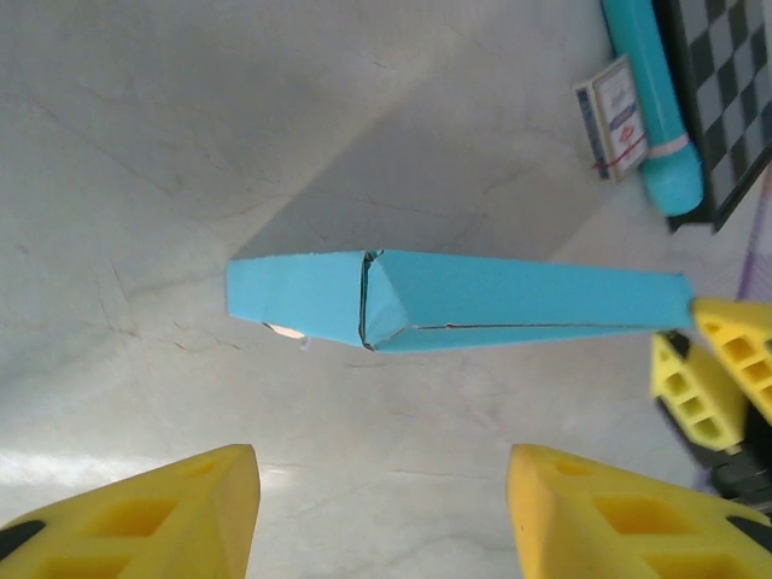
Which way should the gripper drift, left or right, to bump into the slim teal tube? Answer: right
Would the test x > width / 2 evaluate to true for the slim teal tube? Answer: yes
